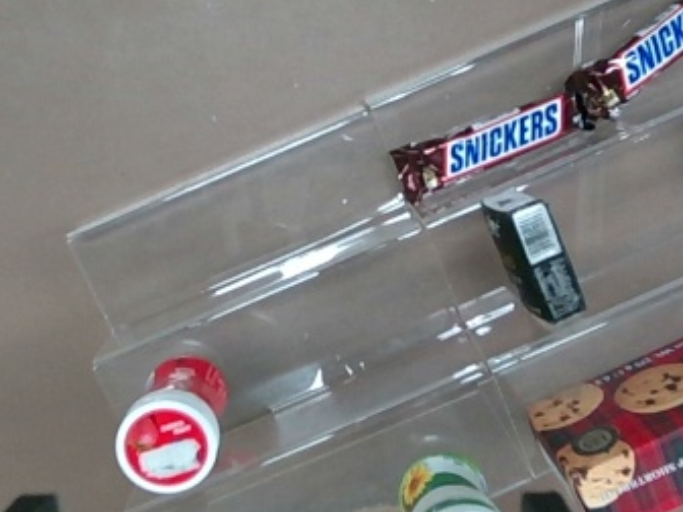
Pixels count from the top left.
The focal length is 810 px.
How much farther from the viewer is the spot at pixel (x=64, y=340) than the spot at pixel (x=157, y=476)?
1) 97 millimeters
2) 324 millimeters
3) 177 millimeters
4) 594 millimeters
3
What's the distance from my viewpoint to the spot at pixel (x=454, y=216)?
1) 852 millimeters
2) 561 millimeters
2
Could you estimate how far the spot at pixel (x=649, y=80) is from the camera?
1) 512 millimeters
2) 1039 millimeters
1
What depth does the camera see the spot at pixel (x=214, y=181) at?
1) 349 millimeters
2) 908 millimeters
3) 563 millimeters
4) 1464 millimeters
3
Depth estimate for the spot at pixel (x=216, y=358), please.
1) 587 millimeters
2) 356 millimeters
1
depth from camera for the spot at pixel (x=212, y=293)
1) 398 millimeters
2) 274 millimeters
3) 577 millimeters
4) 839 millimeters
3
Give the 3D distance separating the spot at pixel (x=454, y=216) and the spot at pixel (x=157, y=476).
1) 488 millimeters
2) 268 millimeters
2
